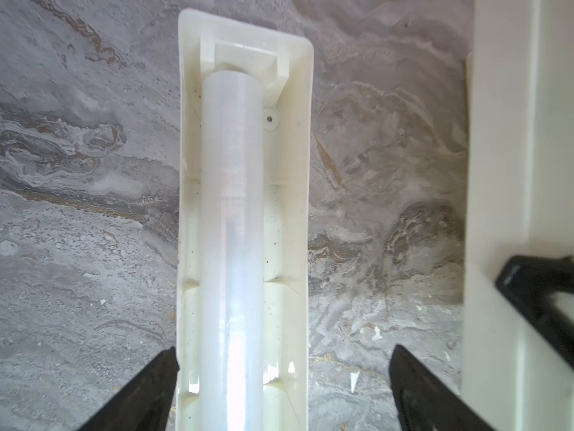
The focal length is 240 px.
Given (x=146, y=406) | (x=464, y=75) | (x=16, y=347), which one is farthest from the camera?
(x=464, y=75)

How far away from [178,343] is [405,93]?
0.32 m

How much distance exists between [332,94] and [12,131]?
0.26m

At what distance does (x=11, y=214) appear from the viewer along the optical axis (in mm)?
166

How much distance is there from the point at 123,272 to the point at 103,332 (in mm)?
44

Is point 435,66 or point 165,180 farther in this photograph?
point 435,66

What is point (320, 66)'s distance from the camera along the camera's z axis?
0.25m

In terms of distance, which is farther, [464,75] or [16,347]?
[464,75]

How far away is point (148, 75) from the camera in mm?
199

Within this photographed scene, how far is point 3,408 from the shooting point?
0.519 feet

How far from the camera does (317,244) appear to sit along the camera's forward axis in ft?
0.78

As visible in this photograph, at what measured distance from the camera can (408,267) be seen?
0.27m

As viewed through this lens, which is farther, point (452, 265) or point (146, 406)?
point (452, 265)

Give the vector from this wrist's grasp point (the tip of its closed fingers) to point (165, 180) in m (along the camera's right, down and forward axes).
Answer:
(-0.099, -0.079, 0.104)

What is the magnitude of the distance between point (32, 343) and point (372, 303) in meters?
0.28

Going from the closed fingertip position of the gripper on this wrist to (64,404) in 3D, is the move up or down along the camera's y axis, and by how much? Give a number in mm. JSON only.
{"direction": "down", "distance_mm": 76}

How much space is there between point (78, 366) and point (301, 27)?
0.34 meters

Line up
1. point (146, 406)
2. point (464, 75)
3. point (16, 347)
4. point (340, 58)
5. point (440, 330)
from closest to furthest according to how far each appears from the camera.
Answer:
point (146, 406)
point (16, 347)
point (340, 58)
point (440, 330)
point (464, 75)

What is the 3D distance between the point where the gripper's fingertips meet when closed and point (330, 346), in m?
0.16

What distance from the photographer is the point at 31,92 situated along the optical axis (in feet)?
0.57

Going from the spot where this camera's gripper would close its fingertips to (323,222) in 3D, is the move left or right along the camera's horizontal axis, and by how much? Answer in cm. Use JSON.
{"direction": "right", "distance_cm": 3.7}

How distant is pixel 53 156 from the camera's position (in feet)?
0.58

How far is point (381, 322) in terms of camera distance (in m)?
0.26

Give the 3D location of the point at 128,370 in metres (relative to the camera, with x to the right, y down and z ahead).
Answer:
(-0.123, 0.113, 0.182)

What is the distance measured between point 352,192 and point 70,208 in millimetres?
243

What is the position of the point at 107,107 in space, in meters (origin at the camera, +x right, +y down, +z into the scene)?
(-0.141, -0.080, 0.189)

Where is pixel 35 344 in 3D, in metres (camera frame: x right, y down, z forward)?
(-0.179, 0.086, 0.166)
